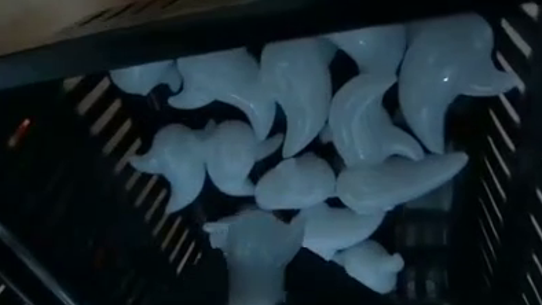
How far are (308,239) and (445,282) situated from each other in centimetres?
5.0

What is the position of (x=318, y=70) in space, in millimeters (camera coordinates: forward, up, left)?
(101, 18, -10)

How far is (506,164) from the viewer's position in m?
0.101

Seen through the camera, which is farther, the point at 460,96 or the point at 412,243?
the point at 412,243

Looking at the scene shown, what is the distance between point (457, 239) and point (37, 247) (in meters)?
0.116

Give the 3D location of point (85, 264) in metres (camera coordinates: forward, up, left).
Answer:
(0.111, -0.029, 0.049)

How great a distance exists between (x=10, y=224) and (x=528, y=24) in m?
0.106

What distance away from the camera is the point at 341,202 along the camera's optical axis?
130mm

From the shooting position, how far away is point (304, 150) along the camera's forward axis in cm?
11.7

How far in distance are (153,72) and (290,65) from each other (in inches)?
1.28

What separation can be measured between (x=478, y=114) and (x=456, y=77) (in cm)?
2.0

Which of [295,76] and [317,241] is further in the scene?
[317,241]

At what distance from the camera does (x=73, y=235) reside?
10.6cm

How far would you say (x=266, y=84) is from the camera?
4.07 inches

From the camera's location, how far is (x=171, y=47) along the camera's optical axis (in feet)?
0.209

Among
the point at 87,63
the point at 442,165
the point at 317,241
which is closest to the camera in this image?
the point at 87,63

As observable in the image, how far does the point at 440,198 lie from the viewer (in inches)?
5.09

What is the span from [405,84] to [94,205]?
0.080m

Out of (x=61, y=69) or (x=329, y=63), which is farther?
(x=329, y=63)

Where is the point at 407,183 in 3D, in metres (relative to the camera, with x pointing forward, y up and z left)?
(0.113, -0.008, -0.032)

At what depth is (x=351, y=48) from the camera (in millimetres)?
95

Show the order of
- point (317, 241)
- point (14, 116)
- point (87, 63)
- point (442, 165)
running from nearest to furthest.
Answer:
point (87, 63) < point (14, 116) < point (442, 165) < point (317, 241)

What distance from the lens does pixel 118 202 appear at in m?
0.119
